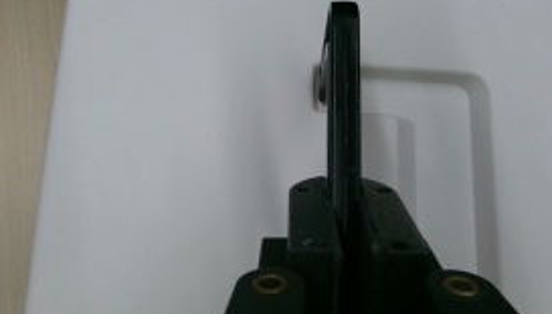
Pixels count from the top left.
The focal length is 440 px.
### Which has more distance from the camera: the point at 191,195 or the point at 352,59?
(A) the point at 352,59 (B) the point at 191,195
B

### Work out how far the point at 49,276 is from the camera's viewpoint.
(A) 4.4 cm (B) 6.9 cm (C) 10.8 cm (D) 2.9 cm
C

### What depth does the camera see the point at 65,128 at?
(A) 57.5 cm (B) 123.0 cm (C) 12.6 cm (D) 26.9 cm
C

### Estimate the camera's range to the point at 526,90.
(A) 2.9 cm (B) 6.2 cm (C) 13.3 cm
C

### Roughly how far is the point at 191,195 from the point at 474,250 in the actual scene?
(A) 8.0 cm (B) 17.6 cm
A

